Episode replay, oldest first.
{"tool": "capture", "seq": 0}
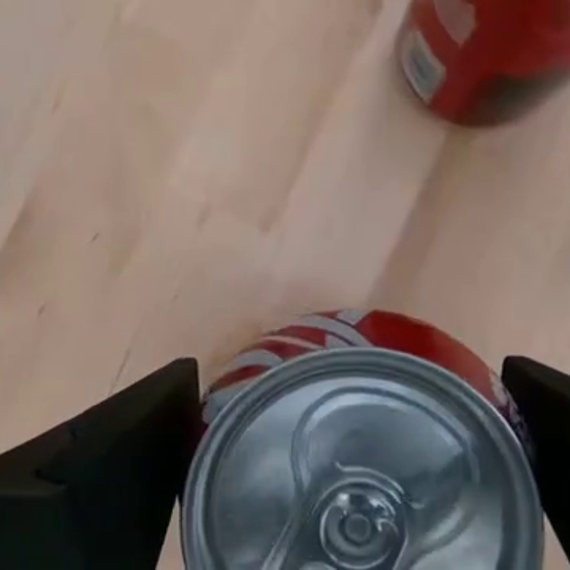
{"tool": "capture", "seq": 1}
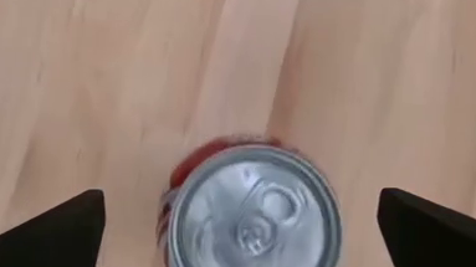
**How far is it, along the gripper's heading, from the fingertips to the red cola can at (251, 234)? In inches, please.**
0.3

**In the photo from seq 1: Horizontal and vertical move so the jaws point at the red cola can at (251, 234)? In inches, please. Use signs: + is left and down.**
-0.1, 0.6

